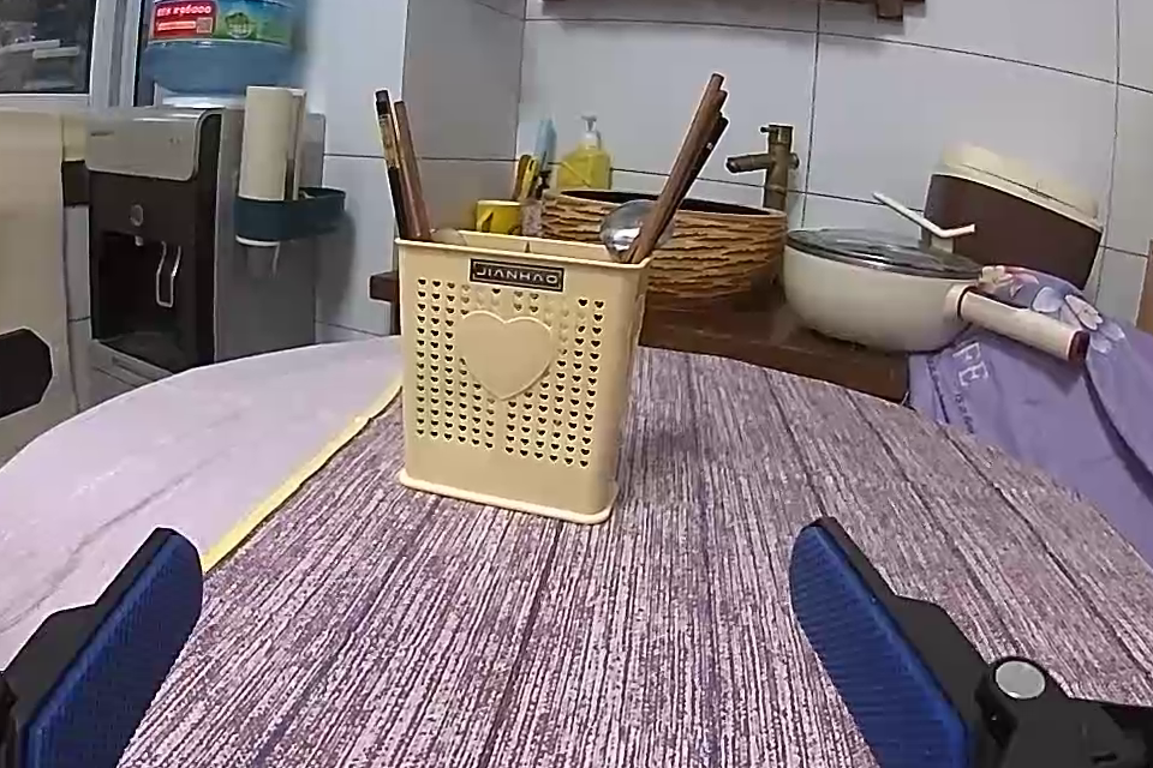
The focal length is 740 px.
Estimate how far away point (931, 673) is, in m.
0.07
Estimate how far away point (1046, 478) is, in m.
0.47
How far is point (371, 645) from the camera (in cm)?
29.9
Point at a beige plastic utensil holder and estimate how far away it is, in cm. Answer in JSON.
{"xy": [521, 330], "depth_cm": 40.7}
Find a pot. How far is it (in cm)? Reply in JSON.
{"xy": [861, 287], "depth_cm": 82.4}
